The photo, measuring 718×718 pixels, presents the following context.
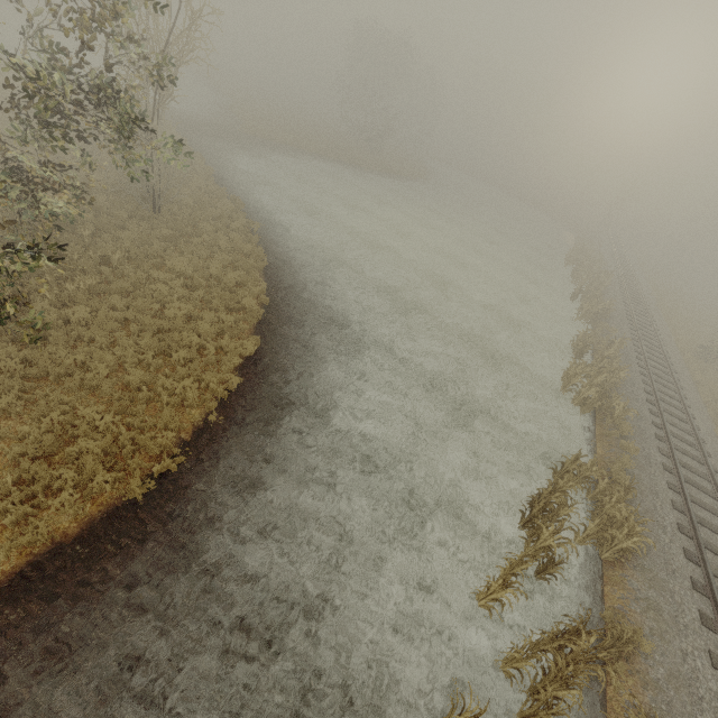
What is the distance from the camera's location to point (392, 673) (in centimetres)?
714

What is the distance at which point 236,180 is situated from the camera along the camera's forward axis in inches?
985

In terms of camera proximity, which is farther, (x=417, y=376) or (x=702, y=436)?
(x=702, y=436)

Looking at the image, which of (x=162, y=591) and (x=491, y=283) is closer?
(x=162, y=591)

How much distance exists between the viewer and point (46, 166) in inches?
388

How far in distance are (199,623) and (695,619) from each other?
12.0m

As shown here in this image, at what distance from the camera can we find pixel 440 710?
6945 mm

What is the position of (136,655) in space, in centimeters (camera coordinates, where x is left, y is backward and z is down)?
(382, -616, 509)

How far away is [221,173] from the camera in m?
25.1

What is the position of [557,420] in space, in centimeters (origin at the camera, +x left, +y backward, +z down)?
(-861, -1561, 266)

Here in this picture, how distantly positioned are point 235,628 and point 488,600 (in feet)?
18.2

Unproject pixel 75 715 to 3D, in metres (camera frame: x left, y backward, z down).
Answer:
(4.33, -5.49, 5.45)

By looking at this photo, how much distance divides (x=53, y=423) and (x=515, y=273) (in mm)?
30517

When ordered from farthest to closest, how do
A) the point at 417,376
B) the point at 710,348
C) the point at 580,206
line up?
the point at 580,206 → the point at 710,348 → the point at 417,376

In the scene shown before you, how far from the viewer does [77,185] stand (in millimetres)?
11461

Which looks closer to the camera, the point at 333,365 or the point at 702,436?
the point at 333,365

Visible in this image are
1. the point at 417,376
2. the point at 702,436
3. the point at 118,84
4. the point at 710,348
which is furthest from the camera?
the point at 710,348

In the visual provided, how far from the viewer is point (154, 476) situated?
7844 mm
